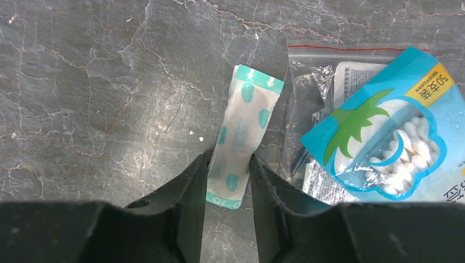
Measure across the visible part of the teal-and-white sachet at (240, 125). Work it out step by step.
Actual size ~ 8.8 cm
Edges: (213, 203), (260, 72)
Size in pixels = sqrt((260 - 213)**2 + (203 - 72)**2) = 139 px
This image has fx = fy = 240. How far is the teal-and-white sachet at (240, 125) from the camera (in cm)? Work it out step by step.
Depth = focal length * actual size / size in pixels = 240 * 8.8 / 139 = 15.2 cm
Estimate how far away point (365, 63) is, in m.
0.136
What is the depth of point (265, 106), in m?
0.146
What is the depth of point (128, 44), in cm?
14.6
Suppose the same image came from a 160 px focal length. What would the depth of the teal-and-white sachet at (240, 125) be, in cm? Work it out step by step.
Depth = focal length * actual size / size in pixels = 160 * 8.8 / 139 = 10.1 cm
